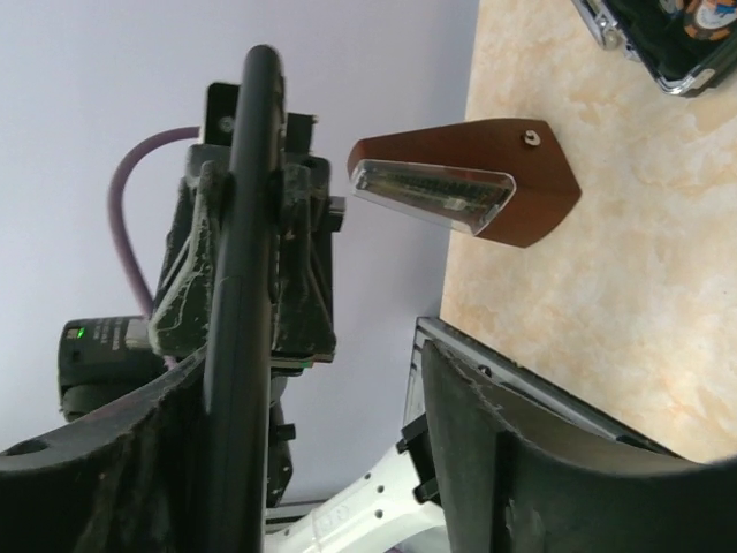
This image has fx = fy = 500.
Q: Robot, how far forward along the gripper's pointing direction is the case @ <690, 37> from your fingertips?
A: 9.9in.
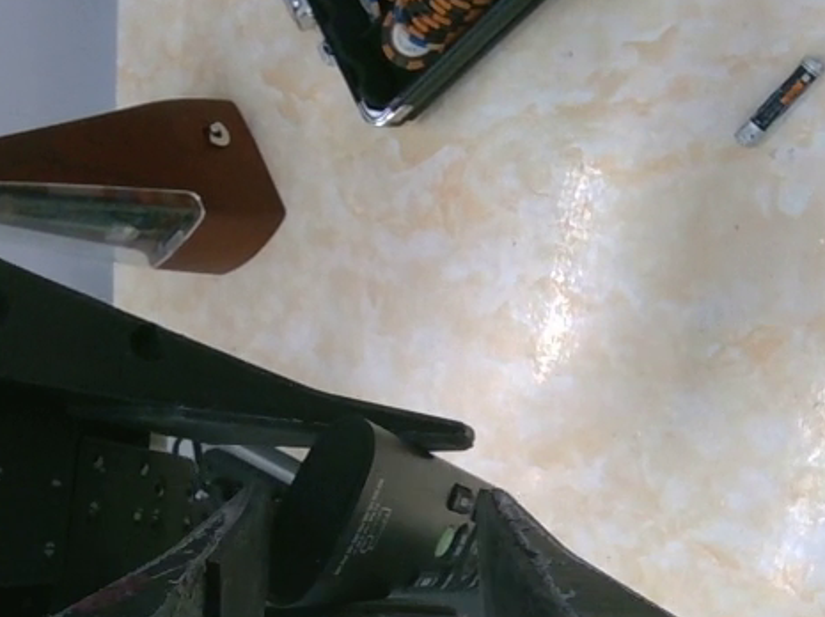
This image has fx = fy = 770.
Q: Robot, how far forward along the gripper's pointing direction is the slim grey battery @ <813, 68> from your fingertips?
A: 9.2in.
